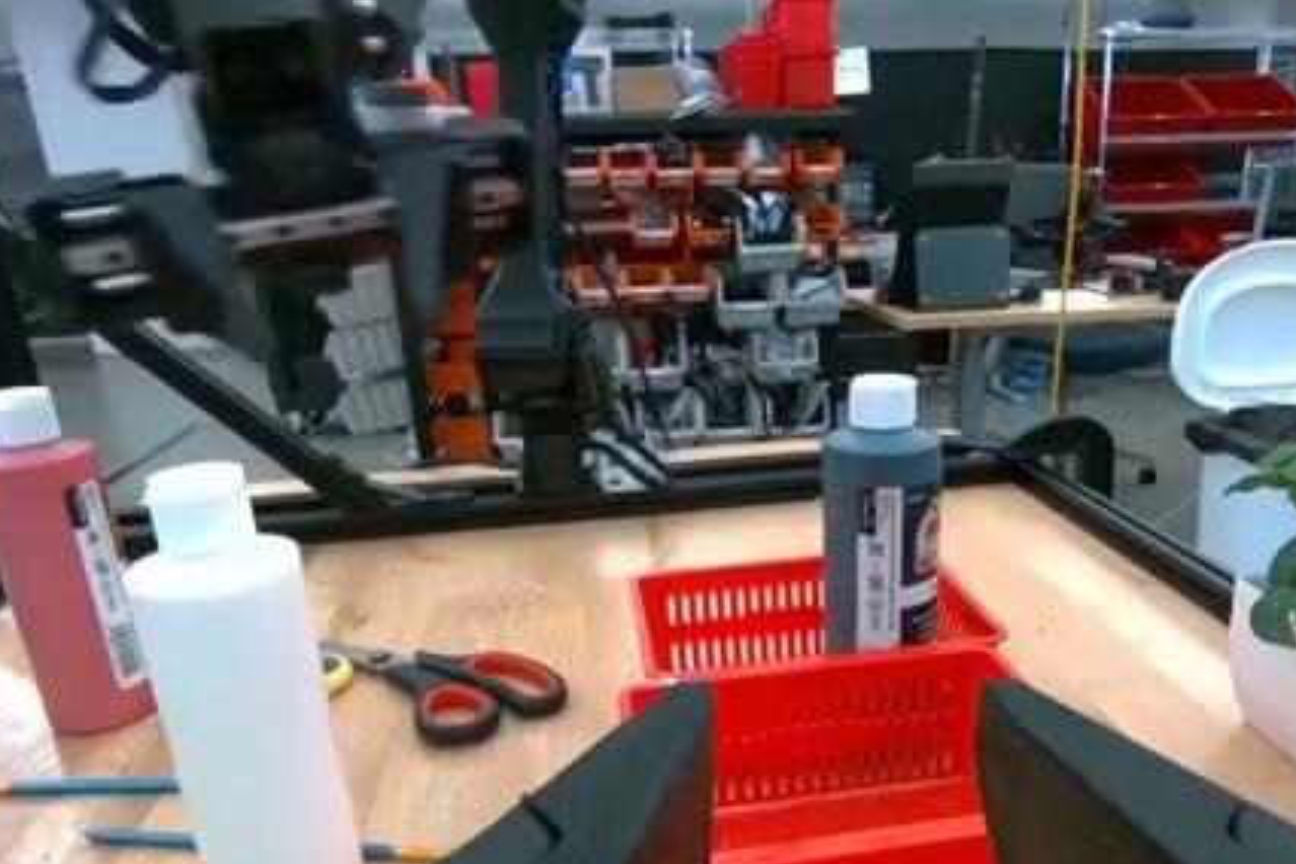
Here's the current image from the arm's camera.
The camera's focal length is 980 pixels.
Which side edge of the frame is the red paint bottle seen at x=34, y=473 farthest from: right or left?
right
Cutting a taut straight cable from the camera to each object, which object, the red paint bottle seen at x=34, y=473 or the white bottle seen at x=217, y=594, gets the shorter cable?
the white bottle
